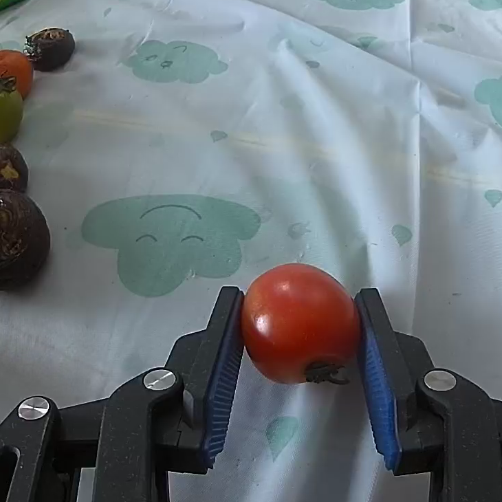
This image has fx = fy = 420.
Question: To grasp the small red tomato at (300, 324), what opening width is needed? In millimeters, please. Return JSON.
Answer: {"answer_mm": 30}

Question: Looking at this photo, what's the depth of the small red tomato at (300, 324)? In millimeters, please. Return JSON.
Answer: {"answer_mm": 99}

